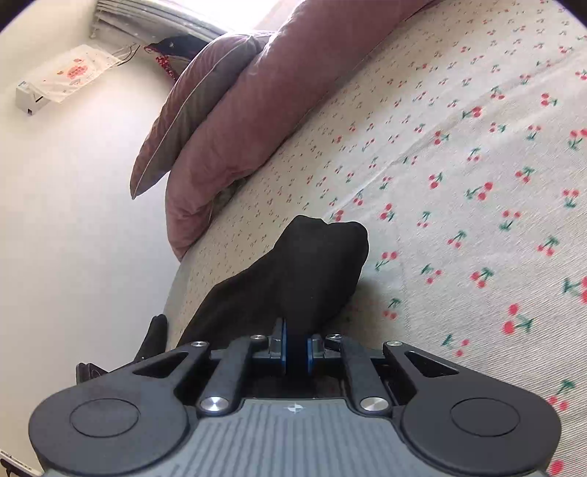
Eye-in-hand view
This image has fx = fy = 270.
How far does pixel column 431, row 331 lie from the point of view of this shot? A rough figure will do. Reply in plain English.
In camera coordinates, pixel column 431, row 331 has a depth of 13 cm.
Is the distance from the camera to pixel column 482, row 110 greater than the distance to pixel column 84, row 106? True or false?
false
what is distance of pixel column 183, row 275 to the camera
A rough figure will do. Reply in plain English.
Pixel column 183, row 275 has a depth from the camera of 78 cm.
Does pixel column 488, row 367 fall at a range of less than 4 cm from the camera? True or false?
false
